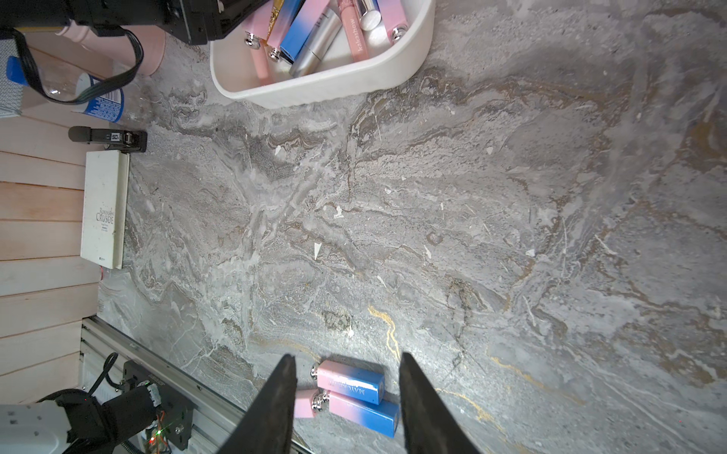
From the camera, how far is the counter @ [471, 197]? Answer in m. About 0.23 m.
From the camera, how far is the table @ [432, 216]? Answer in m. About 0.24 m.
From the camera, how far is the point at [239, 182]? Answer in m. About 0.36 m.
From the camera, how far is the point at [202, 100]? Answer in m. About 0.40 m.
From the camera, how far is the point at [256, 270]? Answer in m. About 0.34 m.
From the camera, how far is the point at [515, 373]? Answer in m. About 0.21 m.
